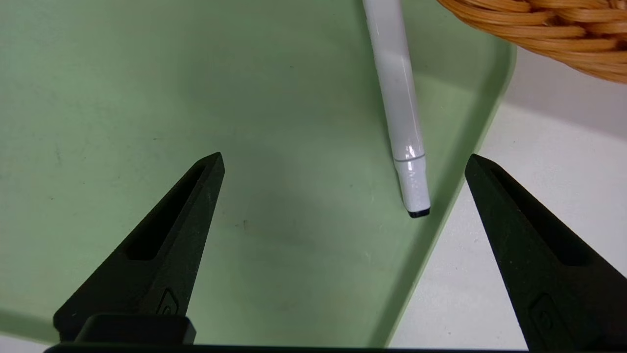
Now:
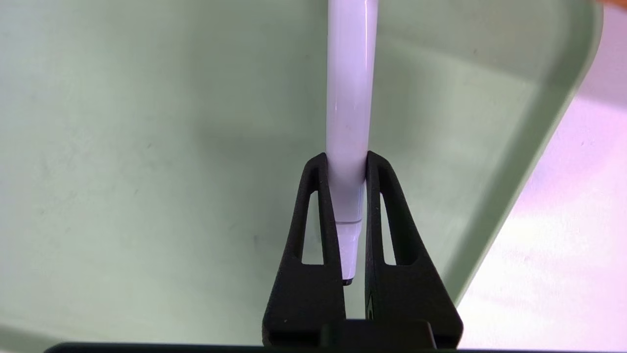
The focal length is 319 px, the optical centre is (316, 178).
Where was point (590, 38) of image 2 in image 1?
[509, 58]
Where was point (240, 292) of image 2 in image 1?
[231, 271]
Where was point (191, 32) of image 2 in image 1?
[198, 44]
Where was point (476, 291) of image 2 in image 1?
[435, 268]
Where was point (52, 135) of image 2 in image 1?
[70, 128]
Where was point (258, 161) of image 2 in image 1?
[251, 152]
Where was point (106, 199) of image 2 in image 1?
[114, 185]
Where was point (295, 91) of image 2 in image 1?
[283, 94]
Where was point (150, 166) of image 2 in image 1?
[156, 156]
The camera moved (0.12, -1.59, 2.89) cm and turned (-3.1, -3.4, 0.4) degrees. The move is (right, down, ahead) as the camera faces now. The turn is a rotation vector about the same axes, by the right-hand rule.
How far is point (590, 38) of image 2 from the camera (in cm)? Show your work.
Same point in image 1: (509, 58)
Lens distortion: small
Corrected for the turn = (509, 58) rotated by (3.1, 3.4, -0.4) degrees = (540, 31)
Parallax in x = 540 - 590 = -50 px
Pixels from centre = 540 - 316 = 224 px
Depth = (focal length * move right - pixels from centre * move ahead) / parallax = (319 * 0.12 - 224 * 2.89) / (-50) = (38.28 - 647.36) / (-50) = -609.08 / (-50) = 12.2 cm
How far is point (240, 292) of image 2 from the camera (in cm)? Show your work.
Same point in image 1: (231, 271)
Lens distortion: small
Corrected for the turn = (231, 271) rotated by (3.1, 3.4, -0.4) degrees = (253, 252)
Parallax in y = 252 - 292 = -40 px
Pixels from centre = 252 - 178 = 74 px
Depth = (focal length * move down - pixels from centre * move ahead) / parallax = (319 * (-1.59) - 74 * 2.89) / (-40) = (-507.21 - 213.86) / (-40) = -721.07 / (-40) = 18.0 cm
